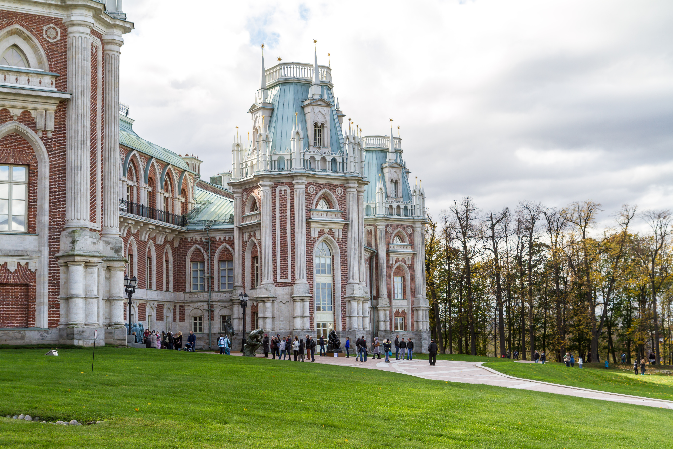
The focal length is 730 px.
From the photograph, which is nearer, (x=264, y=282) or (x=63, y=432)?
(x=63, y=432)

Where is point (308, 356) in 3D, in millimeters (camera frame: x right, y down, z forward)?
(-1398, 6586, 36375)

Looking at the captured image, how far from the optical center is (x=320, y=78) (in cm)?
5166

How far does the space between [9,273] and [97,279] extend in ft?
9.54

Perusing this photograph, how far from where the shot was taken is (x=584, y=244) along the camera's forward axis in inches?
2133

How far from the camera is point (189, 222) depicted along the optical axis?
5406cm

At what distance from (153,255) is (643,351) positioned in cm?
4439

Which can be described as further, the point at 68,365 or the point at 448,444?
the point at 68,365

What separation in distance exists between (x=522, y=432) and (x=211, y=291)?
39862mm

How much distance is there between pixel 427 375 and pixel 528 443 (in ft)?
49.1

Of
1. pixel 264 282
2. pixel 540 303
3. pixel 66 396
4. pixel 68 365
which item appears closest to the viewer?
pixel 66 396

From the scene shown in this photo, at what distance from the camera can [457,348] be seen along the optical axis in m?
76.6

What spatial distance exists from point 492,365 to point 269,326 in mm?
15749

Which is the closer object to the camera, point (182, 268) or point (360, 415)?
point (360, 415)

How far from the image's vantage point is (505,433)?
45.2 feet

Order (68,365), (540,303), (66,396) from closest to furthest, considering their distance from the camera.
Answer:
(66,396) < (68,365) < (540,303)

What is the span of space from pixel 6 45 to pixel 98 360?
12555 millimetres

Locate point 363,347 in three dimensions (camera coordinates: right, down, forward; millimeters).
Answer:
(1390, 6397, 37750)

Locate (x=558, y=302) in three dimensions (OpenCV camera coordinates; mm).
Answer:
(17452, 6150, 57156)

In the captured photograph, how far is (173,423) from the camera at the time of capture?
473 inches

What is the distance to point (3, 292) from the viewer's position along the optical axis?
2505 centimetres

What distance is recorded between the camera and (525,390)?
2281 cm

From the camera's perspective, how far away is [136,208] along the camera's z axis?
47.7 metres
